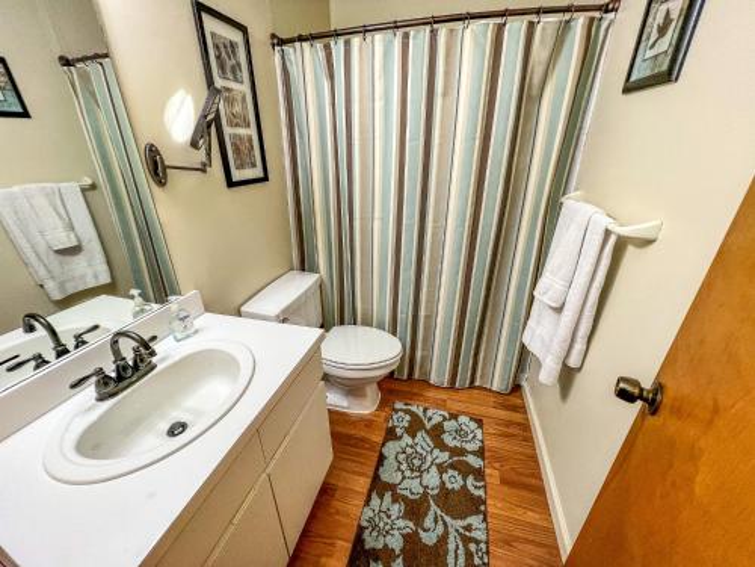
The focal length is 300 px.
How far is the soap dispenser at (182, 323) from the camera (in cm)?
107.3
